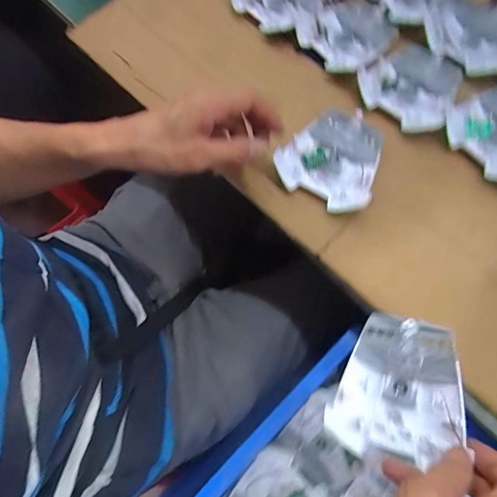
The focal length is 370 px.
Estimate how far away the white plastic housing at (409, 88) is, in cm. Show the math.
Edge pixels: (357, 78), (462, 78)
True size ≈ 12.0 cm
Size in pixels = 462 − 357 = 105 px
Distance = focal length × true size / size in pixels = 370 × 12.0 / 105 = 42.3 cm
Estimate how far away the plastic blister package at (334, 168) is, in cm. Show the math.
Edge pixels: (272, 158), (380, 158)
True size ≈ 11.2 cm
Size in pixels = 380 − 272 = 108 px
Distance = focal length × true size / size in pixels = 370 × 11.2 / 108 = 38.4 cm
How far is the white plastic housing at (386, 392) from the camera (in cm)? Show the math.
Edge pixels: (421, 320), (421, 470)
True size ≈ 12.2 cm
Size in pixels = 470 − 320 = 150 px
Distance = focal length × true size / size in pixels = 370 × 12.2 / 150 = 30.1 cm
